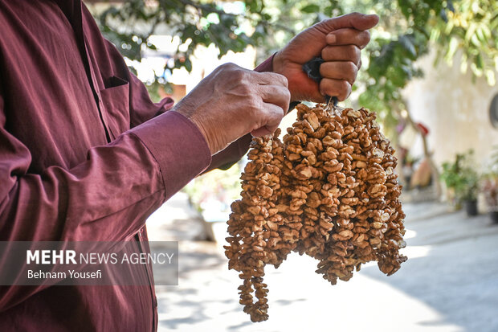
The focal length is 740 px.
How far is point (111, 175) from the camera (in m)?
0.814
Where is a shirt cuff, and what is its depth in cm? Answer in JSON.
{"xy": [175, 149], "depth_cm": 84.8}
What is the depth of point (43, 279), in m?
0.819
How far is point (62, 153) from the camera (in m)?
0.892
